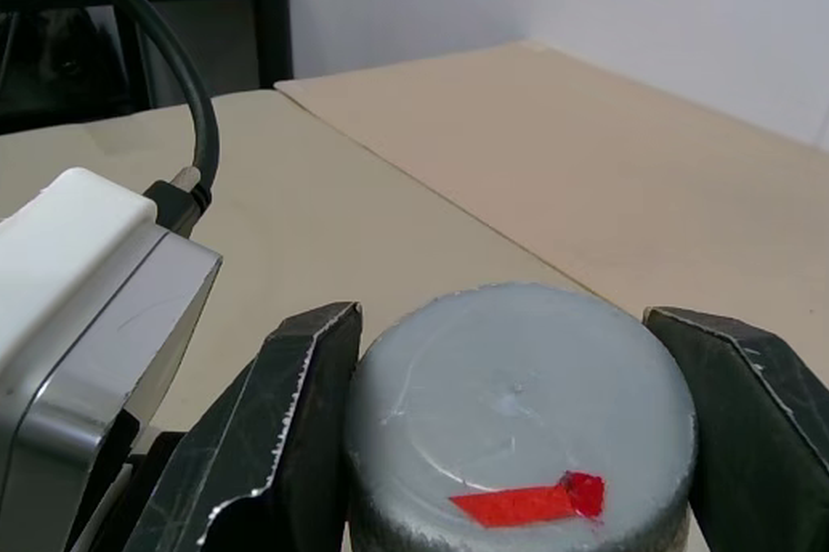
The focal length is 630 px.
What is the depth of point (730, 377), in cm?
7.4
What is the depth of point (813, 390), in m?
0.07
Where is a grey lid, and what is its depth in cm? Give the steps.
Pixel: (507, 385)
Edges: (347, 444), (693, 444)
Apparent size = 693 - 347 = 346 px
Physical size ~ 4.1 cm
Distance from the camera = focal length * physical size / apparent size = 630 * 4.1 / 346 = 7.5 cm
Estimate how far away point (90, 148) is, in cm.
52.1
